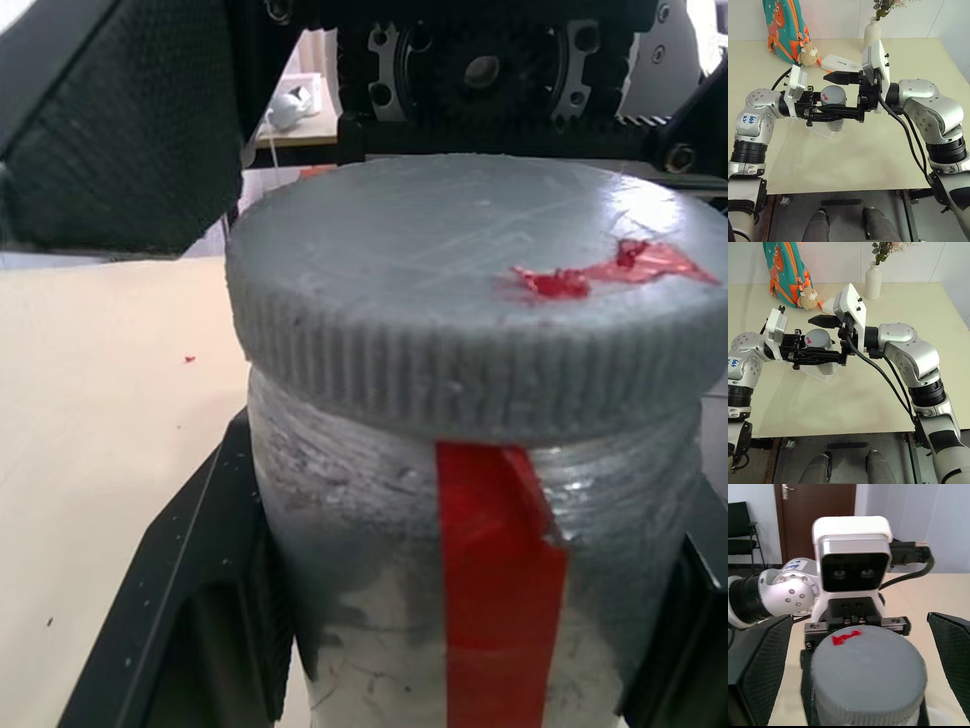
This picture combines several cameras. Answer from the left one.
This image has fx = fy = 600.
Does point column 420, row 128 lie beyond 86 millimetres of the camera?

Yes

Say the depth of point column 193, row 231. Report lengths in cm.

7.3 centimetres or so.

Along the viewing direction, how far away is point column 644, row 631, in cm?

That's 6.1 centimetres.

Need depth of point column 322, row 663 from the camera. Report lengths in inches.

Point column 322, row 663 sits about 2.7 inches away.

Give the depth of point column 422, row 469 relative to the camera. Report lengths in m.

The depth is 0.053 metres.

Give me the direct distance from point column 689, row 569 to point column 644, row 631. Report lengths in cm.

Around 0.8 centimetres, point to point.

